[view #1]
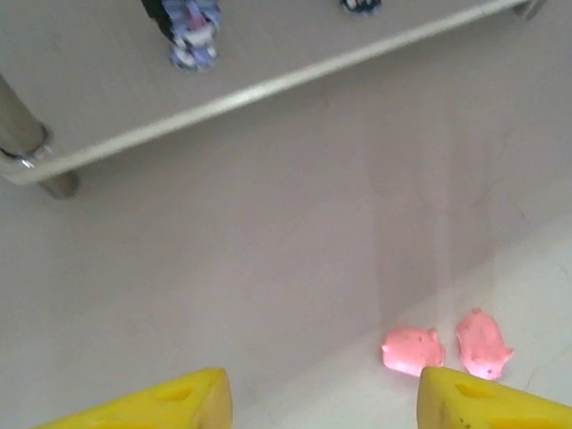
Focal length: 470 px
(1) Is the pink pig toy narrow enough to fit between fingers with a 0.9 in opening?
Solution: no
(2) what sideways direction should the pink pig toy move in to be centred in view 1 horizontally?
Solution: left
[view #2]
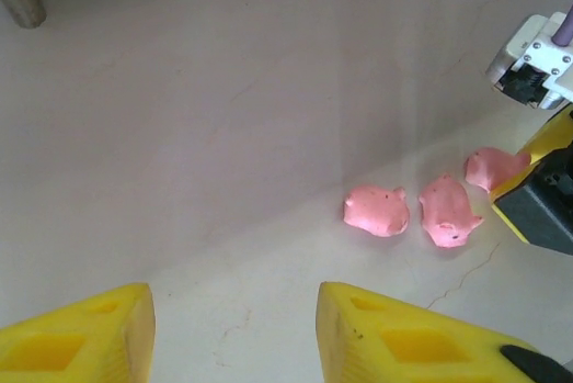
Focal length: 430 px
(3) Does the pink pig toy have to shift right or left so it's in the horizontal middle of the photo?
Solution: left
